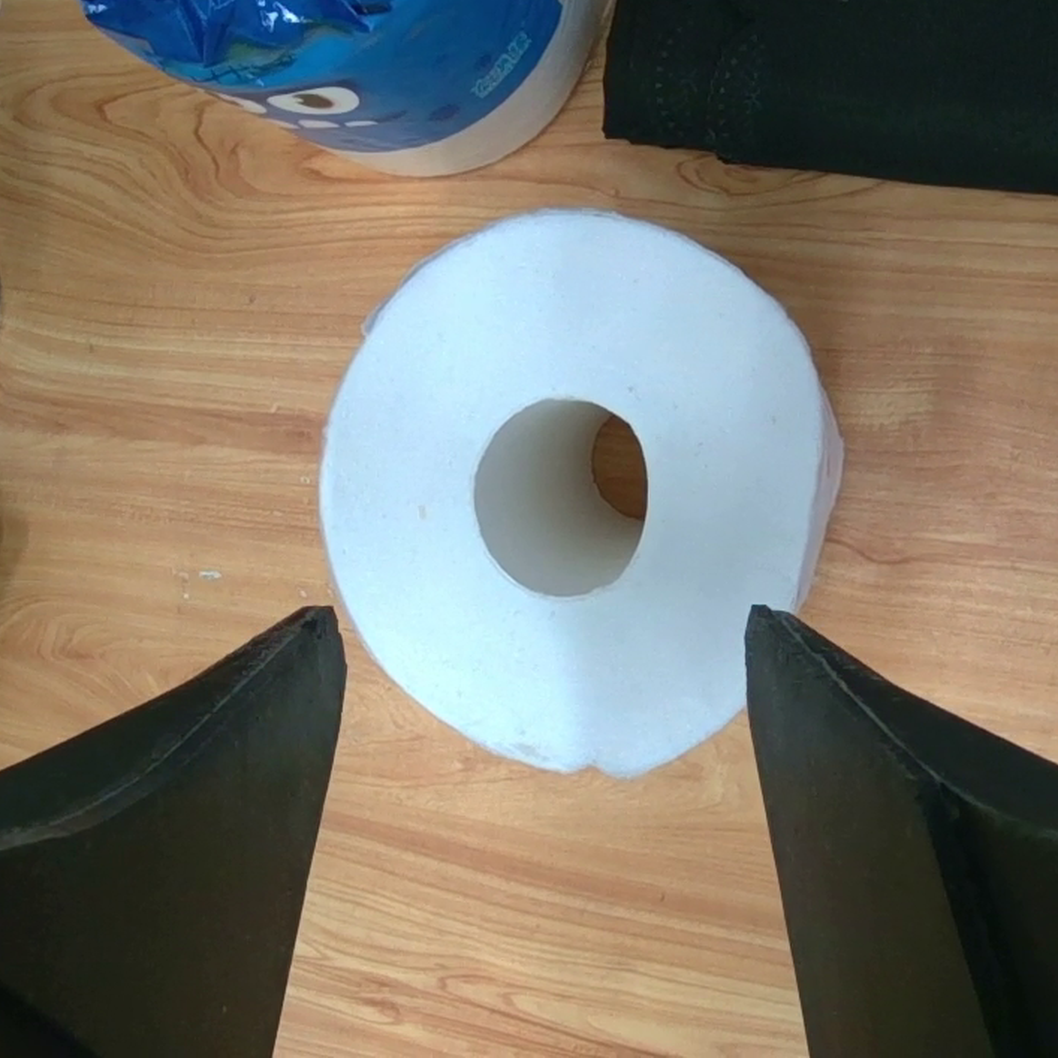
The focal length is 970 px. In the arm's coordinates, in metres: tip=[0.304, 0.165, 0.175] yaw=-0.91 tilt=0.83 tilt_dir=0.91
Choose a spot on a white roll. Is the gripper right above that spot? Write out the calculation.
White roll: pixel (545, 611)
Spot straight below the gripper: (601, 582)
Gap right in the picture ≈ -0.012 m
Gap up in the picture ≈ -0.007 m
Picture right, in the arm's axes = (cos(yaw), sin(yaw)) = (cos(-0.91), sin(-0.91)) = (0.614, -0.790)
Picture up, in the arm's axes = (-sin(yaw), cos(yaw)) = (0.790, 0.614)
Move = gap right × picture right + gap up × picture up = -0.012 × (0.614, -0.790) + (-0.007) × (0.790, 0.614) = (-0.013, 0.005) m
New position = tip + move = (0.304, 0.165) + (-0.013, 0.005) = (0.291, 0.170) m
Length of the move = √((-0.013)² + 0.005²) = 0.014 m
Lined up (within 0.02 m)? 0.014 < 0.02, so yes
